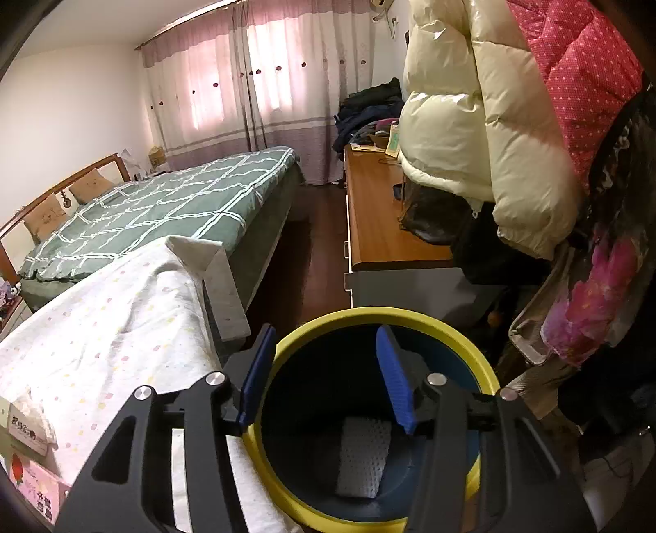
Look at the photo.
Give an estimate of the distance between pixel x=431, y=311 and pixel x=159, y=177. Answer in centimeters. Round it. 262 centimeters
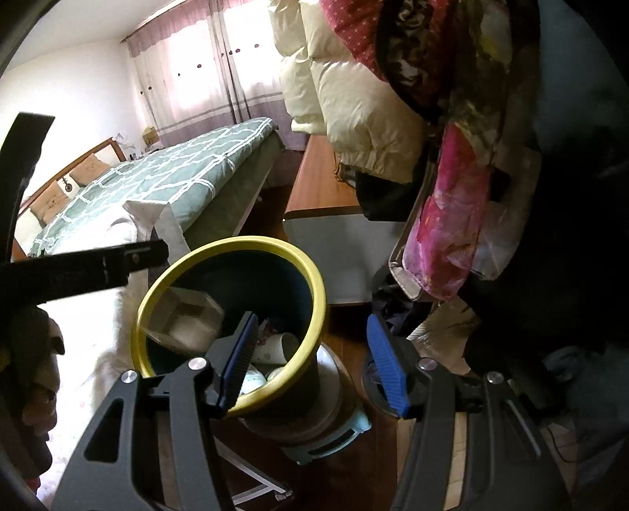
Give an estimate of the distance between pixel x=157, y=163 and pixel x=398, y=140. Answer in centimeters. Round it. 204 centimeters
